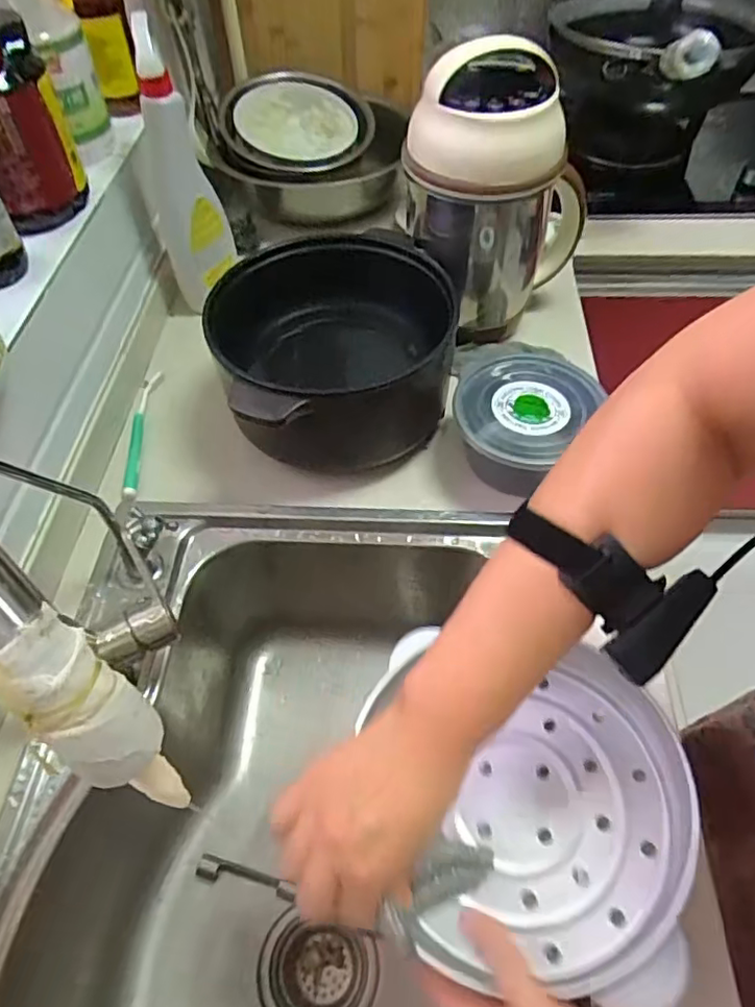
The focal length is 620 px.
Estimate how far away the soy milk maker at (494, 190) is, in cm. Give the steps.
Opposite edges: (447, 48), (513, 331)
Actual span across the view: about 31.9 cm
Span in pixels = sqrt((513 - 447)^2 + (331 - 48)^2) = 291 px
Distance from the camera = focal length * actual span / span in pixels = 620 * 31.9 / 291 = 68.0 cm
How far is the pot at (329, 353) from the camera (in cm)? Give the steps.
Opposite edges: (201, 320), (458, 320)
Actual span across the view: about 27.7 cm
Span in pixels = 458 - 201 = 257 px
Distance from the camera = focal length * actual span / span in pixels = 620 * 27.7 / 257 = 66.8 cm
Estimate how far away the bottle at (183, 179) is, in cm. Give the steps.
Opposite edges: (131, 13), (223, 276)
Actual span across the view: about 33.6 cm
Span in pixels = sqrt((223 - 131)^2 + (276 - 13)^2) = 279 px
Distance from the camera = focal length * actual span / span in pixels = 620 * 33.6 / 279 = 74.7 cm
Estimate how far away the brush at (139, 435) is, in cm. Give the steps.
Opposite edges: (153, 374), (125, 500)
Actual span across the view: about 14.5 cm
Span in pixels = sqrt((153 - 125)^2 + (500 - 374)^2) = 129 px
Distance from the camera = focal length * actual span / span in pixels = 620 * 14.5 / 129 = 69.7 cm
